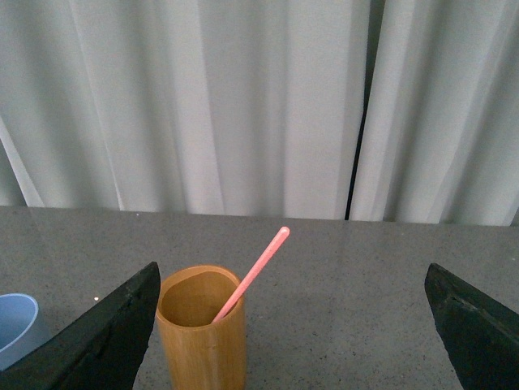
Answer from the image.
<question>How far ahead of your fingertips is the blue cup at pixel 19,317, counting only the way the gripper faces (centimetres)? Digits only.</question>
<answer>15.1</answer>
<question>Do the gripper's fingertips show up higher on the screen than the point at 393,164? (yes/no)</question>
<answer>No.</answer>
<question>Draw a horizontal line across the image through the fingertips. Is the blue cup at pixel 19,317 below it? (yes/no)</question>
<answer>Yes.</answer>
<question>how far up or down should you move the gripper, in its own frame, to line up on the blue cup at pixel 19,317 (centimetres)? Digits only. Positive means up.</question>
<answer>-20.4</answer>
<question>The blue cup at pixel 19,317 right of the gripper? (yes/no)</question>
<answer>No.</answer>
